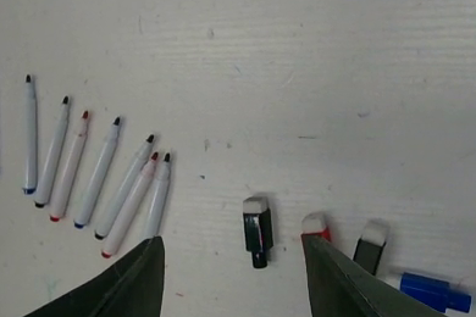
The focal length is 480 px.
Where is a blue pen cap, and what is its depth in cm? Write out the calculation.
Pixel: (437, 294)
Opposite edges: (401, 286), (469, 303)
Apparent size = √((469 − 401)² + (303 − 286)²) = 70 px
Actual size ≈ 3.2 cm
Distance from the camera = focal length × actual size ÷ apparent size = 480 × 3.2 ÷ 70 = 21.9 cm
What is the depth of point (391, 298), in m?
0.093
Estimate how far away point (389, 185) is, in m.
0.244
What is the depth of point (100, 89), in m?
0.318
